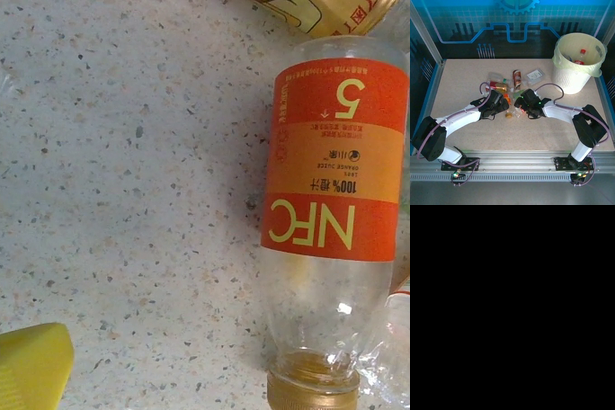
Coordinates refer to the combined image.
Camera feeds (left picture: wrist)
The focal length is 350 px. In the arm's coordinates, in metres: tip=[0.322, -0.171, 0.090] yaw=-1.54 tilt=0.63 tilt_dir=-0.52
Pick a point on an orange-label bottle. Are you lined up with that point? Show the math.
Orange-label bottle: at (332, 207)
Where the gripper would land if it went straight down: (185, 295)
Offset right in the image ≈ 0.043 m
Offset up in the image ≈ 0.040 m
Image right, in the arm's axes = (cos(yaw), sin(yaw)) = (cos(-1.54), sin(-1.54)) = (0.031, -1.000)
Image up, in the arm's axes = (-sin(yaw), cos(yaw)) = (1.000, 0.031)
Move = offset right · image right + offset up · image up = 0.043 · (0.031, -1.000) + 0.040 · (1.000, 0.031) = (0.041, -0.042) m
New position = tip + move = (0.322, -0.171) + (0.041, -0.042) = (0.363, -0.213) m
Length of the move = √(0.041² + (-0.042)²) = 0.059 m
Lined up (within 0.02 m)? 0.059 ≥ 0.02, so no
